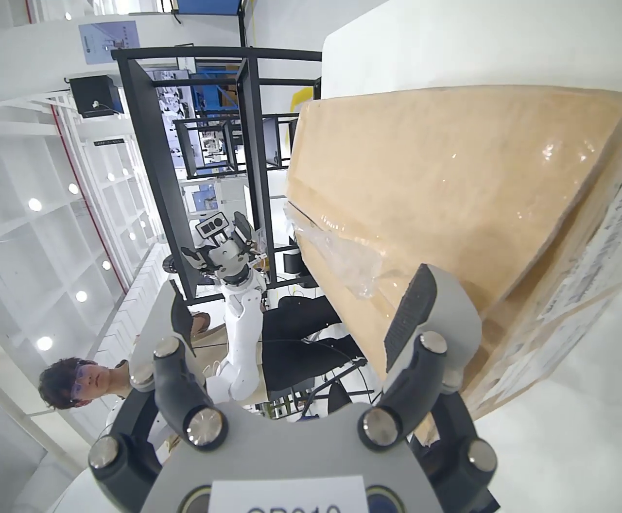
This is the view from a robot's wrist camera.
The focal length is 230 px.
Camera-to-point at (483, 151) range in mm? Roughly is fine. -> 105 mm from the camera.
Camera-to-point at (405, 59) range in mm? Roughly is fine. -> 331 mm from the camera.
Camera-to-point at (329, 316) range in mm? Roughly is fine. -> 1154 mm from the camera.
